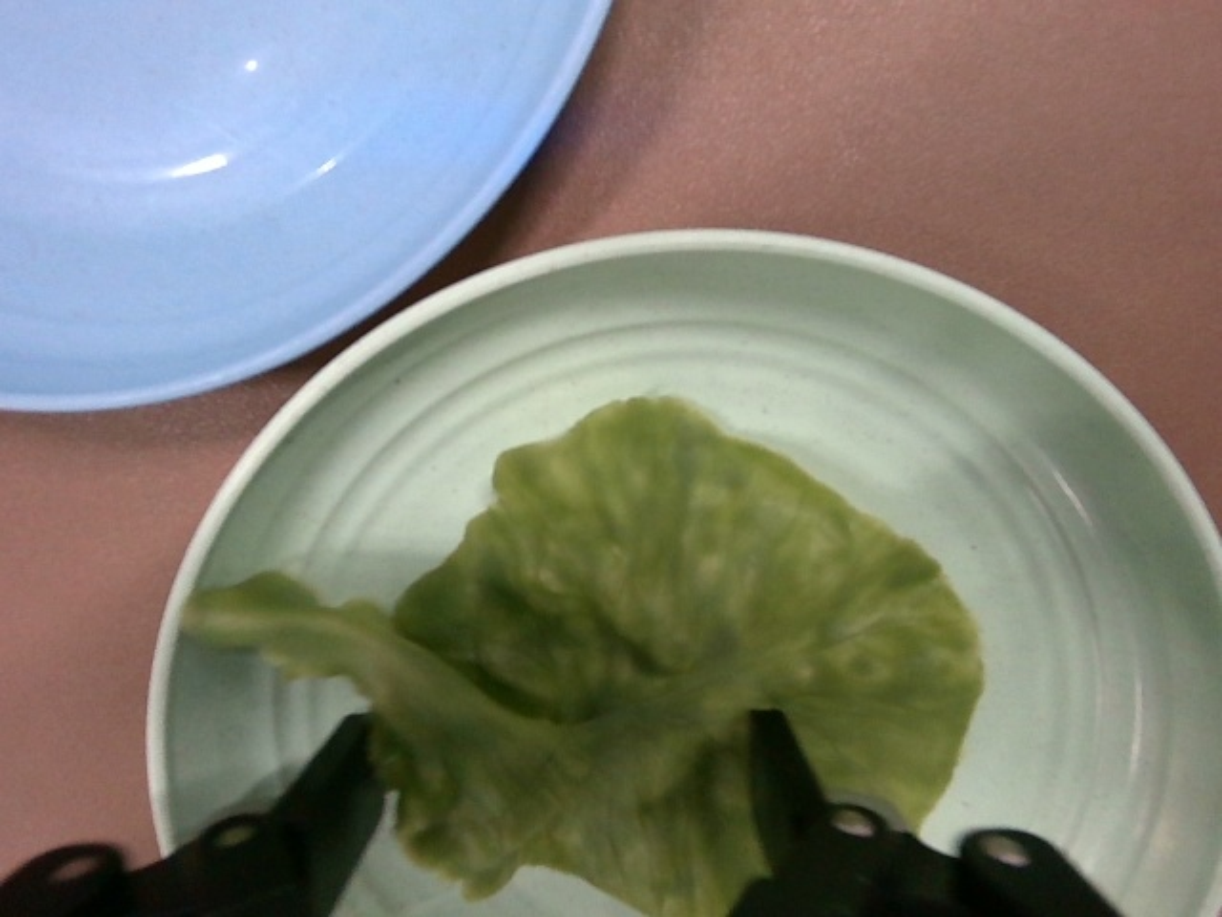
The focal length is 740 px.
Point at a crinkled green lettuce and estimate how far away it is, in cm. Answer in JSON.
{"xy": [659, 581], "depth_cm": 14.1}
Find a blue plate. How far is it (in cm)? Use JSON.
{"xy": [235, 172], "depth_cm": 13.2}
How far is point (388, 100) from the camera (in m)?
0.13
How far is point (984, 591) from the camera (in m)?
0.14
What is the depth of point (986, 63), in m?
0.13
